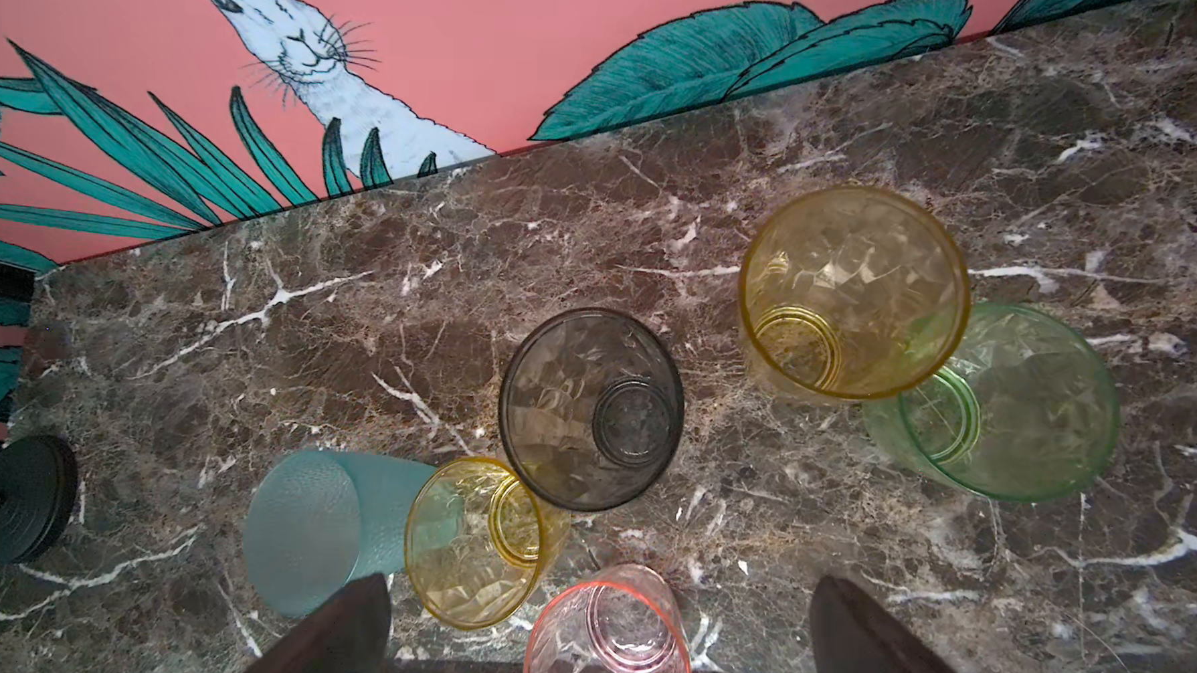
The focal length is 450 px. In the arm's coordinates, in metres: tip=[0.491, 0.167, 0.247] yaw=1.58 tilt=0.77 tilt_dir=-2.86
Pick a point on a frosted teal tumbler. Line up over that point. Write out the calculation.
Frosted teal tumbler: pixel (331, 500)
Spot straight below the gripper: (681, 515)
Error right in the image: about -0.178 m
Error up in the image: about 0.012 m
Image right, in the arm's axes = (cos(yaw), sin(yaw)) = (cos(1.58), sin(1.58)) = (-0.009, 1.000)
Image up, in the arm's axes = (-sin(yaw), cos(yaw)) = (-1.000, -0.009)
Move = error right * image right + error up * image up = -0.178 * (-0.009, 1.000) + 0.012 * (-1.000, -0.009) = (-0.010, -0.178) m
Target = tip + move = (0.491, 0.167) + (-0.010, -0.178) = (0.481, -0.011) m
Distance to move = sqrt((-0.010)^2 + (-0.178)^2) = 0.178 m
Lined up before moving (within 0.02 m)? 0.178 >= 0.02, so no
